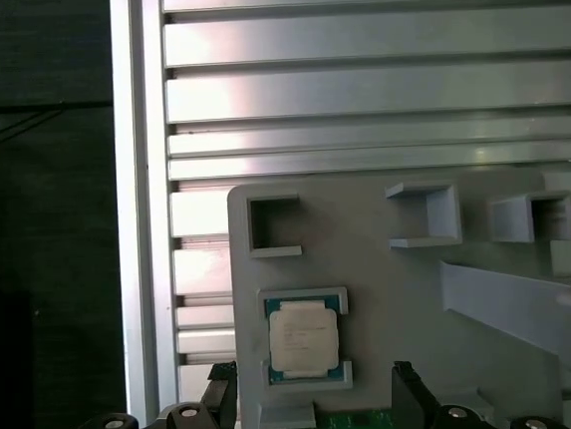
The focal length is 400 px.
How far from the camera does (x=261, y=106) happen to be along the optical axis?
27.9cm

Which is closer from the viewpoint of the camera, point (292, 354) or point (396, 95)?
point (292, 354)

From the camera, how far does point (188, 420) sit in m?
0.10

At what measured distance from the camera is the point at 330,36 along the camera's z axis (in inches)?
11.04

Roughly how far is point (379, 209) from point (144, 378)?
7.85 inches

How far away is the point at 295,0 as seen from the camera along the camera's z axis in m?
0.28

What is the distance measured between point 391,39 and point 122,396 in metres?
1.17

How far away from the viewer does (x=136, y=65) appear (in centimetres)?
28.2

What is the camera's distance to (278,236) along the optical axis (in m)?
0.27

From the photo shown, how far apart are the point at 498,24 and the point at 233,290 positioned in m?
0.26

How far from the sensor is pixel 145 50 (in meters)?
0.28

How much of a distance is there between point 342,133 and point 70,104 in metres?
1.00

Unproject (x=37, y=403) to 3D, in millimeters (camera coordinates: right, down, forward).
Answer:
(-696, 530, 1096)

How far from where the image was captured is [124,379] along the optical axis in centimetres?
110.0

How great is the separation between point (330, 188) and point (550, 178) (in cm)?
15.6

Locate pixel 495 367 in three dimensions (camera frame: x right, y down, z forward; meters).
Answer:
(0.143, 0.104, 0.263)

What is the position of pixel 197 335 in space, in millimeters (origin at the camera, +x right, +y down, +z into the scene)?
(-61, 84, 273)

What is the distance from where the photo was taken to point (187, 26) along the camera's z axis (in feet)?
0.93

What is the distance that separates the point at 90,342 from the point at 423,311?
1100mm

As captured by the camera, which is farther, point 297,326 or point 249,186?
point 249,186

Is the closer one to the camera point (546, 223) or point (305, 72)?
point (546, 223)
